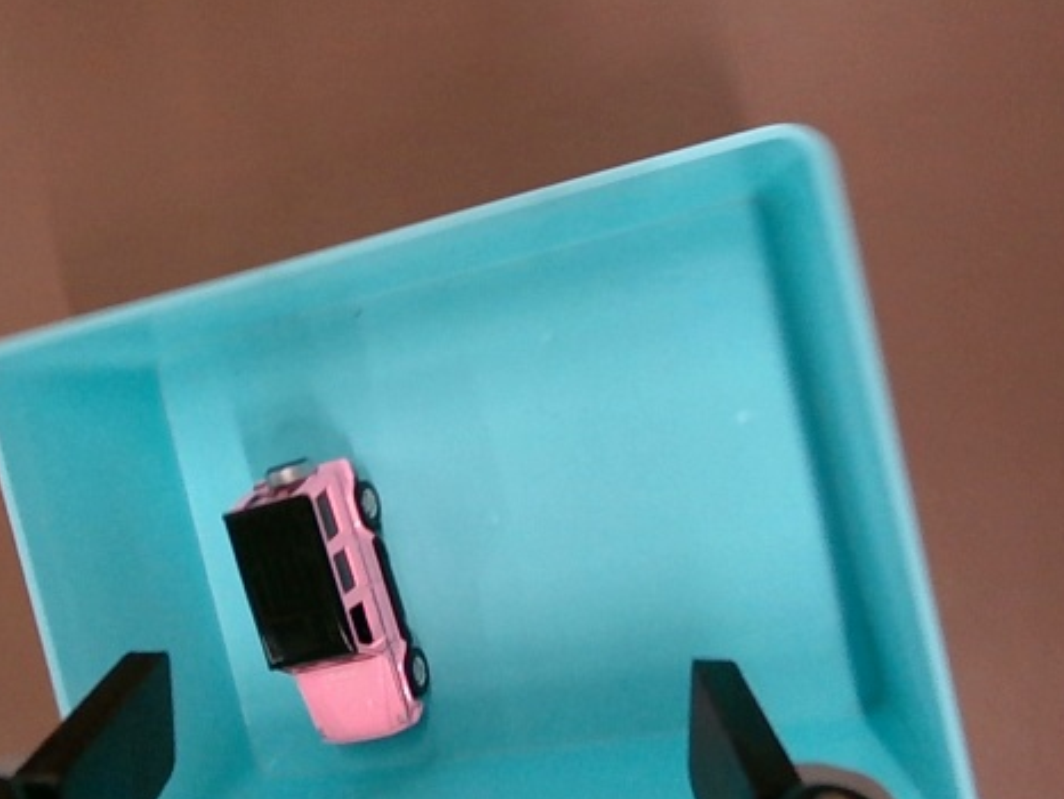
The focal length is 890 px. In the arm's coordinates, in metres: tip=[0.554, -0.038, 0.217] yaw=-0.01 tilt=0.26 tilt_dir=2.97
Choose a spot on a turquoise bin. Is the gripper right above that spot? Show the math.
Turquoise bin: at (606, 386)
Spot straight below the gripper: (596, 456)
Error right in the picture ~ 0.004 m
Error up in the picture ~ 0.030 m
Picture right, in the arm's axes = (cos(yaw), sin(yaw)) = (cos(-0.01), sin(-0.01)) = (1.000, -0.010)
Picture up, in the arm's axes = (-sin(yaw), cos(yaw)) = (0.010, 1.000)
Move = error right * picture right + error up * picture up = 0.004 * (1.000, -0.010) + 0.030 * (0.010, 1.000) = (0.004, 0.030) m
Goal = tip + move = (0.554, -0.038) + (0.004, 0.030) = (0.558, -0.008) m
Length of the move = sqrt(0.004**2 + 0.030**2) = 0.030 m
Lined up (within 0.02 m)? 0.030 >= 0.02, so no
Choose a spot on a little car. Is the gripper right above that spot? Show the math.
Little car: at (311, 551)
Spot straight below the gripper: (596, 456)
Error right in the picture ~ -0.100 m
Error up in the picture ~ -0.027 m
Picture right, in the arm's axes = (cos(yaw), sin(yaw)) = (cos(-0.01), sin(-0.01)) = (1.000, -0.010)
Picture up, in the arm's axes = (-sin(yaw), cos(yaw)) = (0.010, 1.000)
Move = error right * picture right + error up * picture up = -0.100 * (1.000, -0.010) + (-0.027) * (0.010, 1.000) = (-0.100, -0.026) m
Goal = tip + move = (0.554, -0.038) + (-0.100, -0.026) = (0.454, -0.064) m
Length of the move = sqrt((-0.100)**2 + (-0.026)**2) = 0.103 m
Lined up (within 0.02 m)? 0.103 >= 0.02, so no
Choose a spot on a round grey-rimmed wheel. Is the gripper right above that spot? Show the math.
Round grey-rimmed wheel: at (416, 665)
Spot straight below the gripper: (596, 456)
Error right in the picture ~ -0.075 m
Error up in the picture ~ -0.090 m
Picture right, in the arm's axes = (cos(yaw), sin(yaw)) = (cos(-0.01), sin(-0.01)) = (1.000, -0.010)
Picture up, in the arm's axes = (-sin(yaw), cos(yaw)) = (0.010, 1.000)
Move = error right * picture right + error up * picture up = -0.075 * (1.000, -0.010) + (-0.090) * (0.010, 1.000) = (-0.076, -0.089) m
Goal = tip + move = (0.554, -0.038) + (-0.076, -0.089) = (0.478, -0.127) m
Length of the move = sqrt((-0.076)**2 + (-0.089)**2) = 0.117 m
Lined up (within 0.02 m)? 0.117 >= 0.02, so no
